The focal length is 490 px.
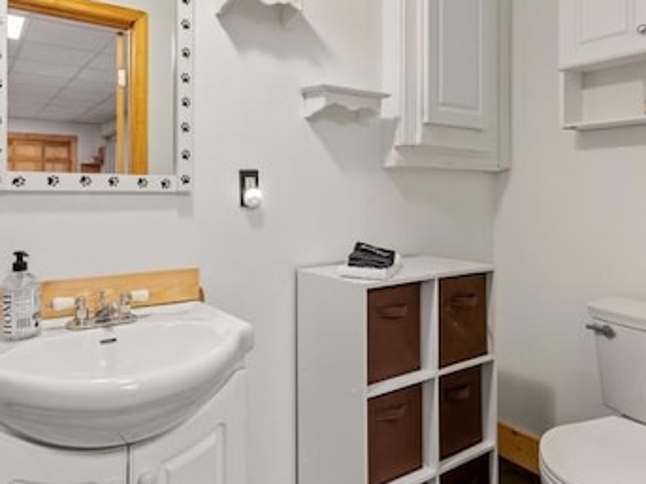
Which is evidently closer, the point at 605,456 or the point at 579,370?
the point at 605,456

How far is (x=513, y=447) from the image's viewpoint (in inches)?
94.5

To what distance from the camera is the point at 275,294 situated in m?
1.63

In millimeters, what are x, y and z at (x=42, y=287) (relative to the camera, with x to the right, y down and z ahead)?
(-702, 114, 1125)

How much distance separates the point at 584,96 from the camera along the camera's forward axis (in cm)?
217

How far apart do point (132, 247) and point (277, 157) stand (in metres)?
0.57

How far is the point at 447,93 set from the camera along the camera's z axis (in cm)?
195

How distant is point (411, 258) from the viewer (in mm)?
1993

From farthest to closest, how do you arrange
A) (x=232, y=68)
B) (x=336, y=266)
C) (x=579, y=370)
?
1. (x=579, y=370)
2. (x=336, y=266)
3. (x=232, y=68)

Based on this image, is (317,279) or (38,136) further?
(317,279)

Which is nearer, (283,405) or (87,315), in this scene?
(87,315)

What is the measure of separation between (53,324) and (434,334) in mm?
1119

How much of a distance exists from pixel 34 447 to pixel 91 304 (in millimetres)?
406

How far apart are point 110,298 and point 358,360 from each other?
0.72 m

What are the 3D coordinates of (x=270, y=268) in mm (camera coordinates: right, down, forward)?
(-187, 82, 1612)

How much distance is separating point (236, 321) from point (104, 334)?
317 millimetres

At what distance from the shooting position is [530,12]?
226 cm

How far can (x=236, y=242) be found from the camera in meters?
1.52

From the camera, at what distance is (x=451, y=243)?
2.26 m

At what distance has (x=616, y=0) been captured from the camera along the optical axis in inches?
73.4

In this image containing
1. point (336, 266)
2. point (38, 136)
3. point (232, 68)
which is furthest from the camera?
point (336, 266)

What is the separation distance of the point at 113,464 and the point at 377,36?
1656 mm

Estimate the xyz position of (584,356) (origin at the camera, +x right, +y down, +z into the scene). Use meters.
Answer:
(1.01, 0.44, 2.20)
